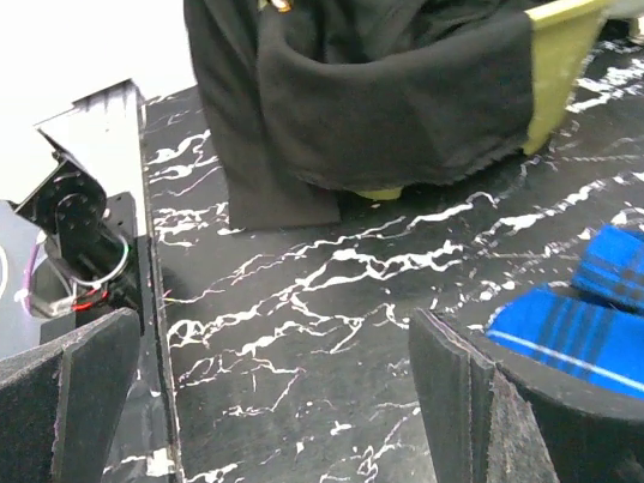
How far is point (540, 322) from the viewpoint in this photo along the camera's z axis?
33.0 cm

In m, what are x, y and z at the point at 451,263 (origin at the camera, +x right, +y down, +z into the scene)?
(0.115, 0.019, 0.425)

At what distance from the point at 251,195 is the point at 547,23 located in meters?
0.30

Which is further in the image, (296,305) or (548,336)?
(296,305)

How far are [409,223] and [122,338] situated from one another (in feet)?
1.17

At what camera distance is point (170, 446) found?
378mm

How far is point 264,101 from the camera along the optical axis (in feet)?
1.27

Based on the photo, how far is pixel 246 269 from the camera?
46.2 cm

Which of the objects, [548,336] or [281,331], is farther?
[281,331]

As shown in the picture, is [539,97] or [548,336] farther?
[539,97]

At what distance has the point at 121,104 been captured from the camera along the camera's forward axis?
26.21 inches

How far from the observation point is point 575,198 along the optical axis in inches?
17.28

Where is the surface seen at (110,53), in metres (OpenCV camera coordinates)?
(-0.291, -0.259, 0.643)

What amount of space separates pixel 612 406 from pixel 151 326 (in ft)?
1.42

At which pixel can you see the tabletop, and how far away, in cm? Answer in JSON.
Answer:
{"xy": [312, 295], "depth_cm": 43.1}

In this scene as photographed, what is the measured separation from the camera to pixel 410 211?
46.5cm

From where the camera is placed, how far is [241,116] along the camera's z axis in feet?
1.46
